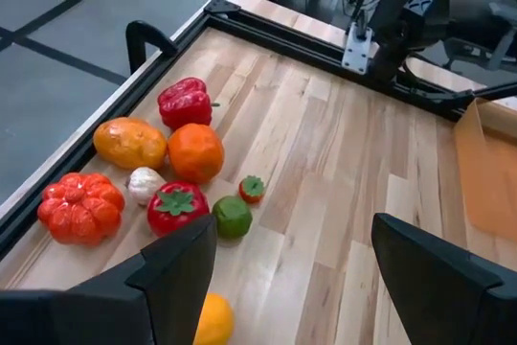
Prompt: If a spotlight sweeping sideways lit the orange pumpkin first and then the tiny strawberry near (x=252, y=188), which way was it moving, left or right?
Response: right

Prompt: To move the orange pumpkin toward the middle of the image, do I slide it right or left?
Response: right

